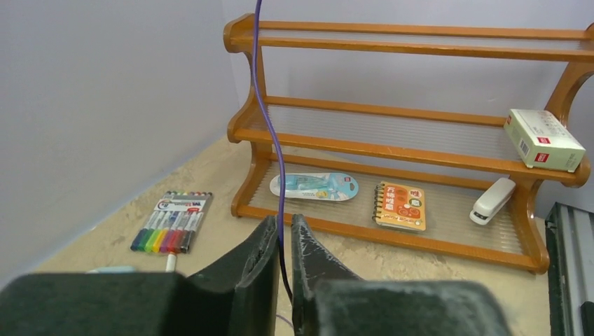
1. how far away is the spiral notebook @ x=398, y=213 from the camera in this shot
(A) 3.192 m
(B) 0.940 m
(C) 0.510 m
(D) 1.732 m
C
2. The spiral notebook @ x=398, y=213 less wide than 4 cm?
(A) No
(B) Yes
A
